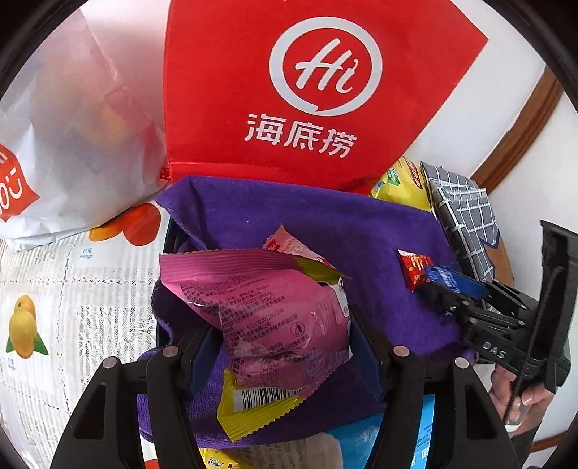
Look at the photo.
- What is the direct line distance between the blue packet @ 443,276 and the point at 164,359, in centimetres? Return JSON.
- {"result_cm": 22.7}
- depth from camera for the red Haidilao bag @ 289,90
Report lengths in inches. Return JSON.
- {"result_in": 5.1}
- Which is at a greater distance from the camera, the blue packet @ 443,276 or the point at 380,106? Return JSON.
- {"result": "blue packet @ 443,276"}
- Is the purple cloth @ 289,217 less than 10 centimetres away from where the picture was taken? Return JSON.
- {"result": false}
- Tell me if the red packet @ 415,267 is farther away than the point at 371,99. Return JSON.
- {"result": true}
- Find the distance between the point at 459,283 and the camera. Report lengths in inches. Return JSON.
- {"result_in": 7.1}
